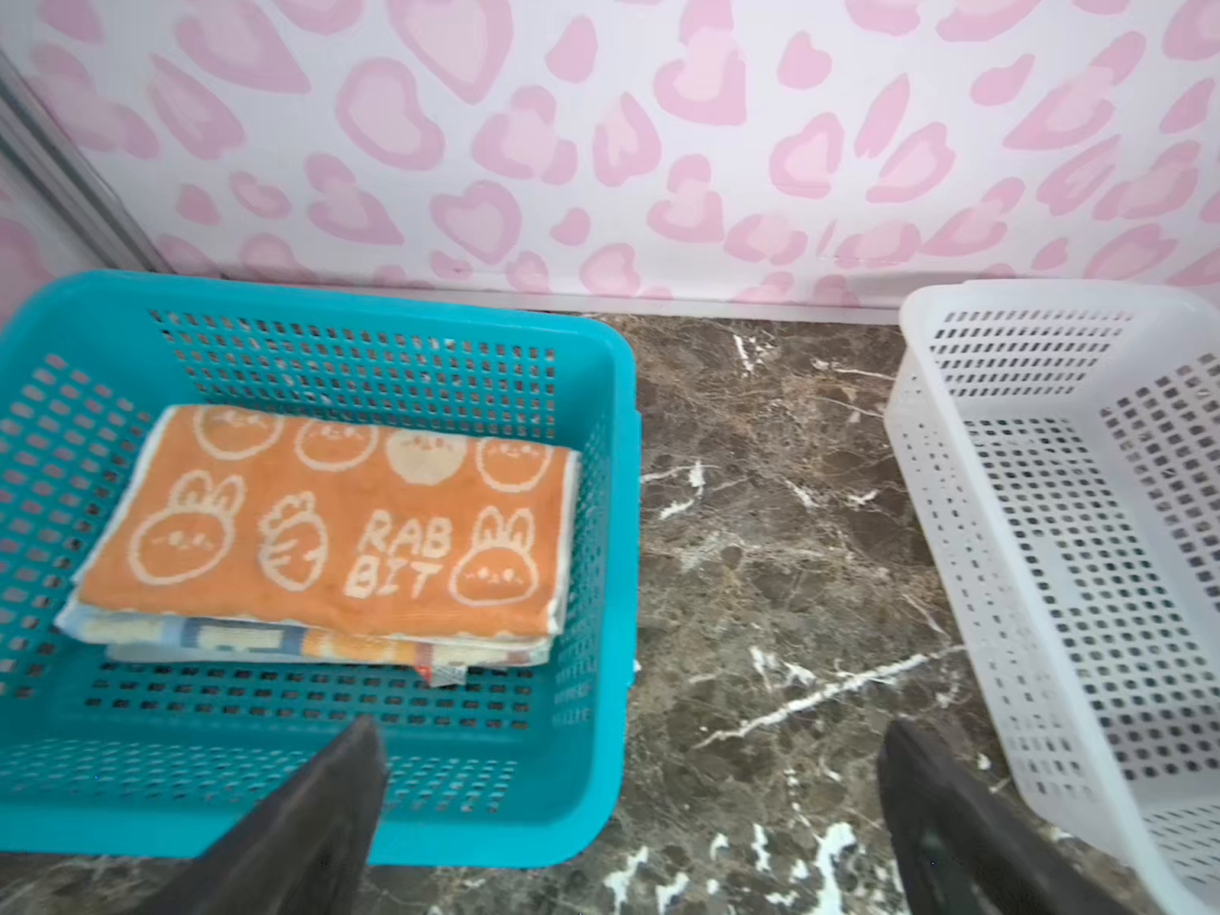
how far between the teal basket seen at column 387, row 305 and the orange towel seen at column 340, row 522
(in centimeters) 12.7 cm.
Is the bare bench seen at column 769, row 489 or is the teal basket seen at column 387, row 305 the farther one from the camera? The bare bench.
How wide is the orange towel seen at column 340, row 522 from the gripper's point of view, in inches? 4.8 in.
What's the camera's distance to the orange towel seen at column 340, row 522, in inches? 12.1 in.
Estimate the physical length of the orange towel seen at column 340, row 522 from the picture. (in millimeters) 253 mm.
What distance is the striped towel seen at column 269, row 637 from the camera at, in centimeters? 28.4 cm.
